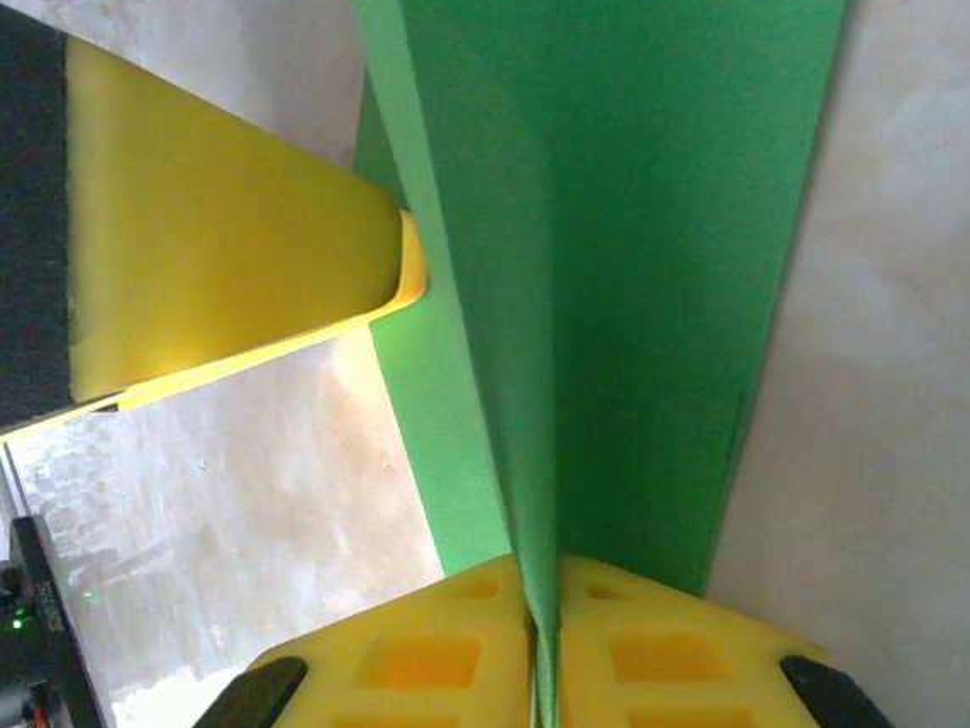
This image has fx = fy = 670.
Input: Please estimate the fingertips' distance from the green sheet seen at (597,92).
Output: Around 6.8 cm.
